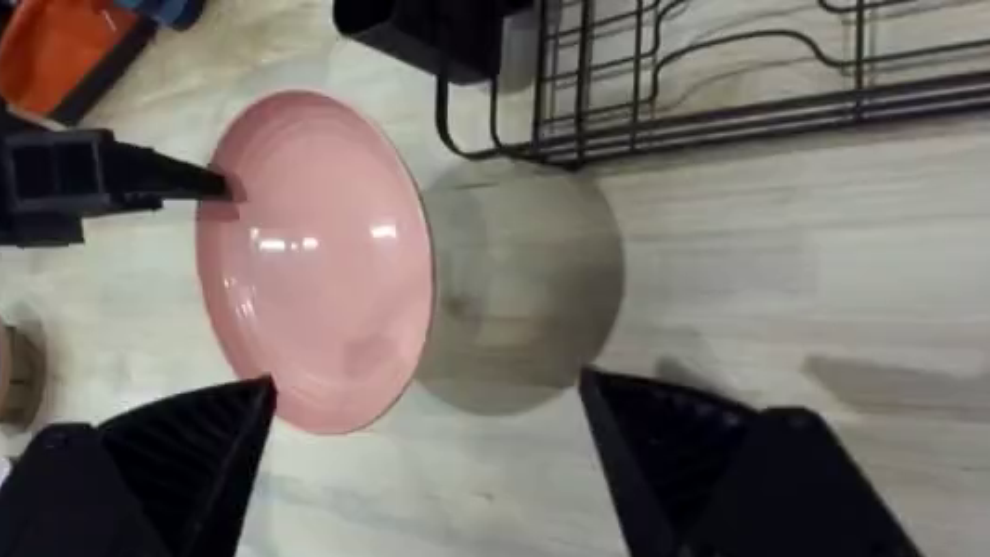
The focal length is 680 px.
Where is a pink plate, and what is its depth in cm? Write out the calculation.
Pixel: (312, 251)
Edge pixels: (314, 93), (314, 431)
Apparent size = 431 - 93 = 338 px
Physical size: about 16.5 cm
Distance from the camera = focal length * physical size / apparent size = 680 * 16.5 / 338 = 33.2 cm
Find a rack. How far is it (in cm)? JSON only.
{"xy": [667, 75], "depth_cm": 39.7}
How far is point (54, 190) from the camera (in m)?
0.327
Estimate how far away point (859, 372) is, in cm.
32.8
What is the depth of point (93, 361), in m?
0.781
